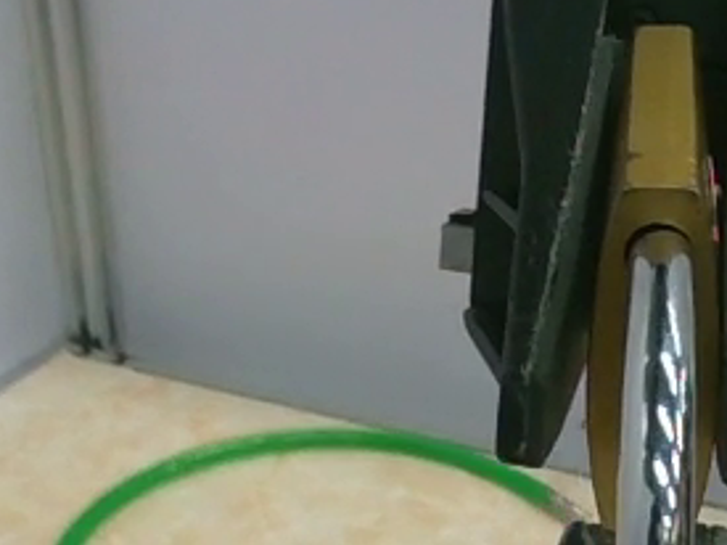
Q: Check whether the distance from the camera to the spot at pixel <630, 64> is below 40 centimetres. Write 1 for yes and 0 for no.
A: 1
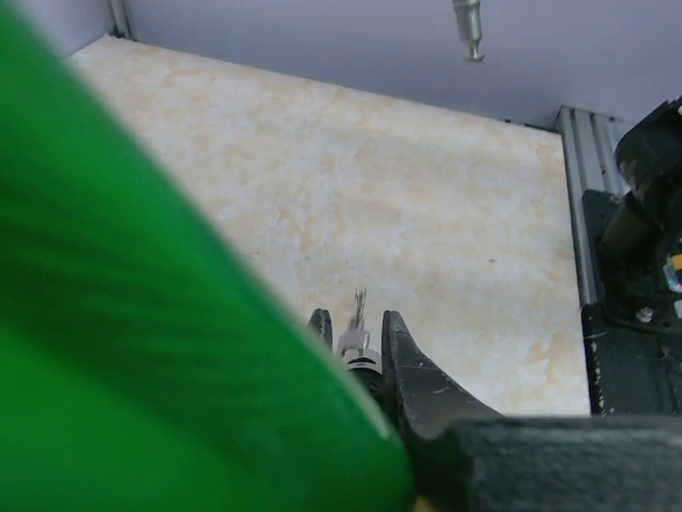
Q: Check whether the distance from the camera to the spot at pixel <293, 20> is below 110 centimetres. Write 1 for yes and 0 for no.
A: 1
